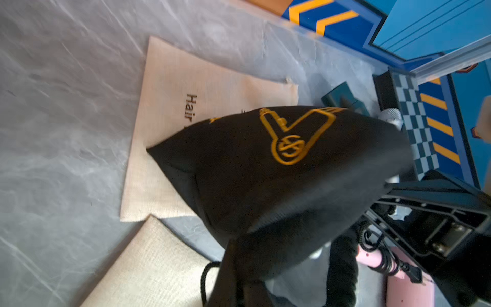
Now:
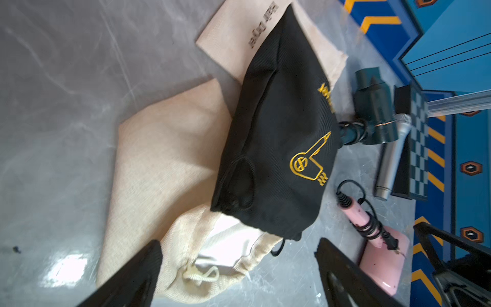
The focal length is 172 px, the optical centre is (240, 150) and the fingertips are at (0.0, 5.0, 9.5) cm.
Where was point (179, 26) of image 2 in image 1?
[93, 179]
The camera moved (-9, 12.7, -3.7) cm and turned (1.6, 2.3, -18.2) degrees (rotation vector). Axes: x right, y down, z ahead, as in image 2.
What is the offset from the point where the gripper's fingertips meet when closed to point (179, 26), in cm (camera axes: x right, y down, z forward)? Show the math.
Same point in image 1: (93, 179)
Lens distortion: small, but non-square pixels can throw off triangulation
Estimated depth ≈ 21.4 cm
Right of the camera ≈ -7.6 cm
Down from the camera ≈ -14.5 cm
Offset = (right, down, depth) − fingertips = (-7.6, -14.5, 21.4) − (0.0, 5.0, 9.5) = (-7.6, -19.5, 11.9) cm
Would the fingertips close on that exact spot? no
